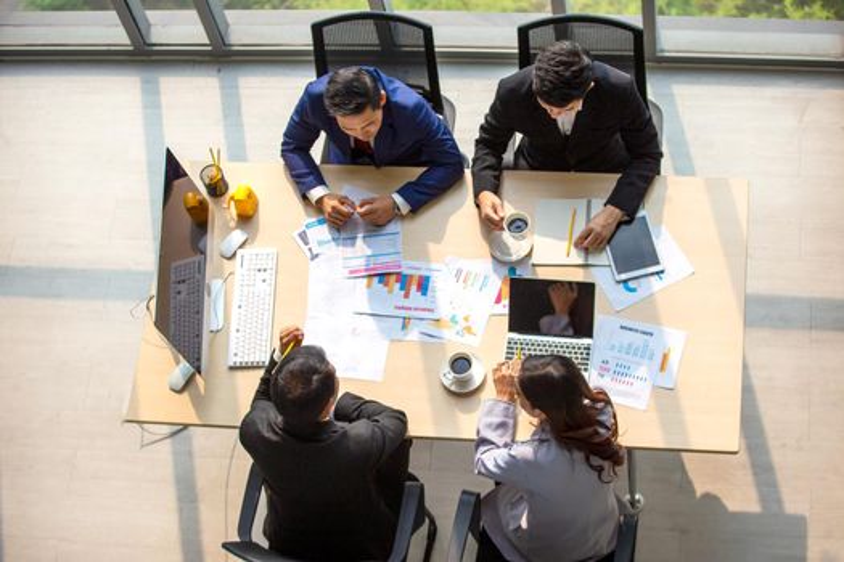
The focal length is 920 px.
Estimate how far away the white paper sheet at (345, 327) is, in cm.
286.7
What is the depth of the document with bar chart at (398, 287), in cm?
290.2
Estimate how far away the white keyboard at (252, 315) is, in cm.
292.4
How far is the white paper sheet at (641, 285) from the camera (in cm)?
281.2
